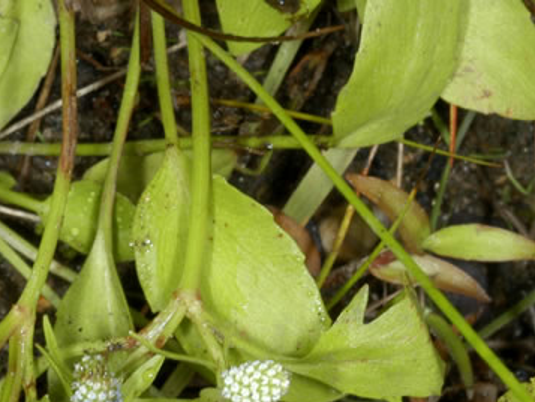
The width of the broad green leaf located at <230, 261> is 16 millimetres.
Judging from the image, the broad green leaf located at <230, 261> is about 25 millimetres long.
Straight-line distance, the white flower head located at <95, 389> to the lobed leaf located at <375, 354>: 30 millimetres.
